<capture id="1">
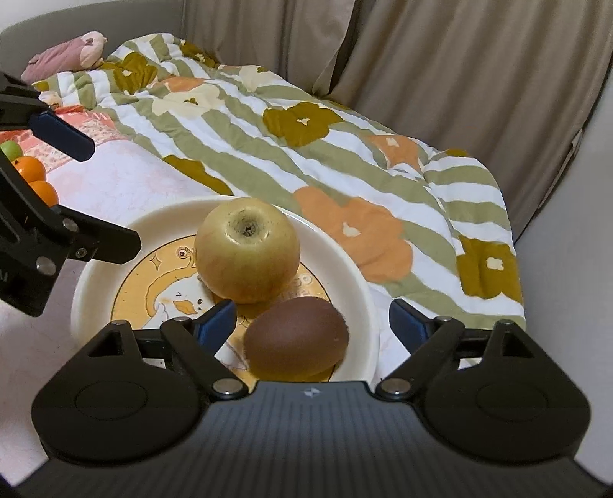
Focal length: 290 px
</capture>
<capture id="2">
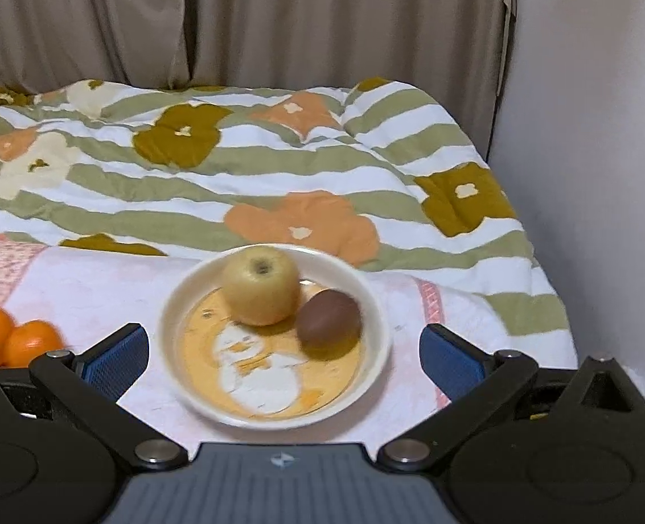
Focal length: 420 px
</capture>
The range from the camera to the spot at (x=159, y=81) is 47.5 inches.
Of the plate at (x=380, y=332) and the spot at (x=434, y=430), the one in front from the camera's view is the spot at (x=434, y=430).
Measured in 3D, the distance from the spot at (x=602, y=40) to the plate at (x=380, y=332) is 34.4 inches.
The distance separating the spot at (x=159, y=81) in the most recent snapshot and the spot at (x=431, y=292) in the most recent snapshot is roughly 45.9 inches.
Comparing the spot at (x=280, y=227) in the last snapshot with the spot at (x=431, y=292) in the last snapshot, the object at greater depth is the spot at (x=280, y=227) in the last snapshot.
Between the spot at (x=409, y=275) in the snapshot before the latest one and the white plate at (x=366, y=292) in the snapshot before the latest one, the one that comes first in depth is the white plate at (x=366, y=292) in the snapshot before the latest one.
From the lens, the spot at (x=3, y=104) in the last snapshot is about 45.0 inches away.
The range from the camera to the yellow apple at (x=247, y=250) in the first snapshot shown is 6.6 inches.
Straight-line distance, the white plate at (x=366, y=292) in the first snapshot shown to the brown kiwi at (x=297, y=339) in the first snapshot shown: 2.6 inches.
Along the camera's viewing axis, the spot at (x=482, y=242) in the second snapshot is 29.1 inches out.
